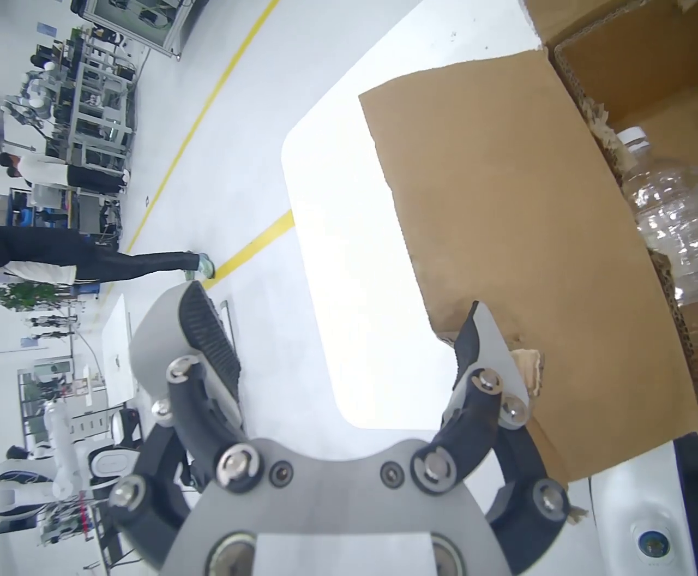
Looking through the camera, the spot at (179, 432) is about 0.066 metres away.
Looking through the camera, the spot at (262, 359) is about 1.653 metres away.
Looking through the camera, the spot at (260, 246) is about 1.643 metres away.
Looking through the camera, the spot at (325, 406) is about 1.312 metres away.
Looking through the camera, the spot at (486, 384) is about 0.077 metres away.
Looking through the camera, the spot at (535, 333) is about 0.120 metres away.
